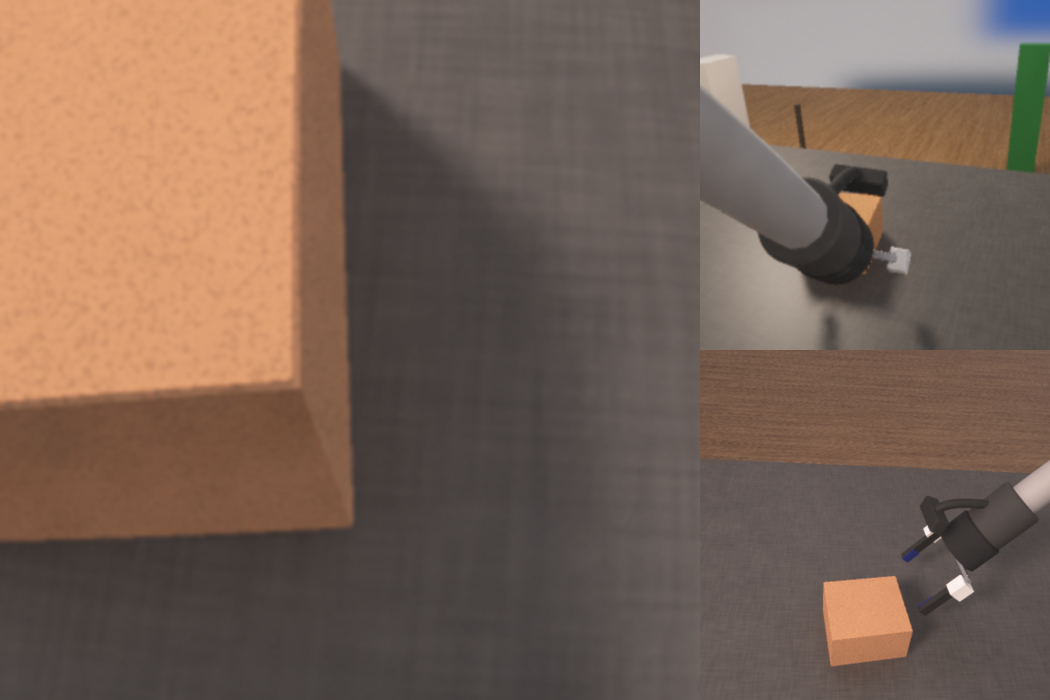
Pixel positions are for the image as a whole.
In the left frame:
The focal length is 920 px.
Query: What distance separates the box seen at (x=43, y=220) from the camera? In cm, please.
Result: Roughly 12 cm.
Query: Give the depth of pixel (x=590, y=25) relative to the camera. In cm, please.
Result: Maybe 22 cm.
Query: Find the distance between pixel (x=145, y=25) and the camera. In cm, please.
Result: The depth is 14 cm.
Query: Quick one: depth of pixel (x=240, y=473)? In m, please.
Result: That's 0.14 m.
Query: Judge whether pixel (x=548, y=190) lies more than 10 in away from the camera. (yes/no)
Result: No.
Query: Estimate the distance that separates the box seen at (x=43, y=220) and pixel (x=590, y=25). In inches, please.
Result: Around 6 in.
